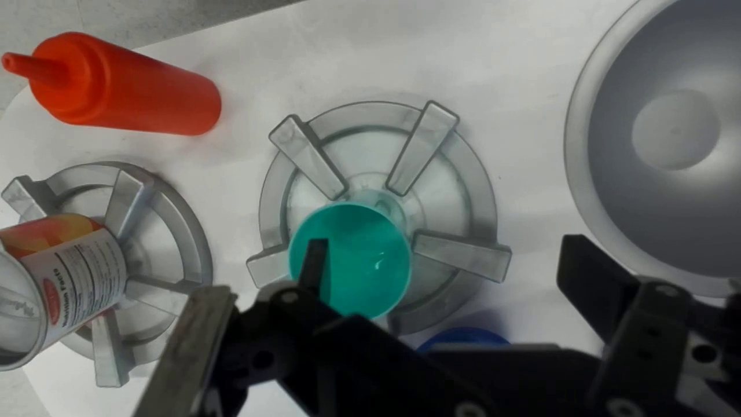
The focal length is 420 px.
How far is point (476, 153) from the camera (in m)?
0.231
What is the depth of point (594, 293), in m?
0.138
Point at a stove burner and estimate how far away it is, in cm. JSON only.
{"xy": [457, 255], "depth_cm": 21.9}
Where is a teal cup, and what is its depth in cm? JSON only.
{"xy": [370, 255], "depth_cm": 21.4}
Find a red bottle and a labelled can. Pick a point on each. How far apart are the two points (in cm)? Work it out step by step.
Red bottle: pixel (139, 89), depth ≈ 17.8 cm
Labelled can: pixel (76, 278), depth ≈ 21.2 cm
Gap across the image ≈ 9.8 cm
Depth gap = 21.2 − 17.8 = 3.4 cm
Straight-line distance = √(gap across the image² + depth gap²) = √(9.8² + 3.4²) = 10.4 cm
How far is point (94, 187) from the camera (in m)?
0.259
